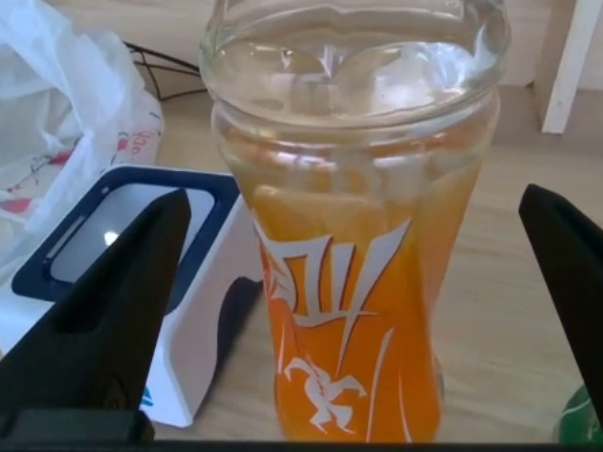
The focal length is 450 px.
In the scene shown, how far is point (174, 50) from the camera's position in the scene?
1.844 feet

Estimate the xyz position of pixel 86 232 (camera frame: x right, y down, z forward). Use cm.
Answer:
(-10.9, 0.3, 23.3)

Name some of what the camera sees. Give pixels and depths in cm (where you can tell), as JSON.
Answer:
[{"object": "bottle", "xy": [355, 274], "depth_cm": 10.3}, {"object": "scanner", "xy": [125, 274]}]

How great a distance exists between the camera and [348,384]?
0.131m

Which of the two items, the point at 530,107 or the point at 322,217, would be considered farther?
the point at 530,107

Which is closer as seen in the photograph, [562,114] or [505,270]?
[505,270]

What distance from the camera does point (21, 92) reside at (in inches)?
17.71

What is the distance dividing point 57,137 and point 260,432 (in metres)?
0.387

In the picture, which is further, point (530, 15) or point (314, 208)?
point (530, 15)

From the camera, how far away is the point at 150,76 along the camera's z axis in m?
0.557

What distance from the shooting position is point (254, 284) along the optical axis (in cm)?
25.4

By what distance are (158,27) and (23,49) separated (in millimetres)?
188

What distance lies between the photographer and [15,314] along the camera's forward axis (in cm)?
20.0

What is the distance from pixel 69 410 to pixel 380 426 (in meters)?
0.105

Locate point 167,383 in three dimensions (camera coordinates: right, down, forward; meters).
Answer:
(-0.054, 0.064, 0.187)

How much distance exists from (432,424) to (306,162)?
0.412 ft

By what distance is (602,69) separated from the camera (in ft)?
1.335

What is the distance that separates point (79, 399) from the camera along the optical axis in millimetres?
69
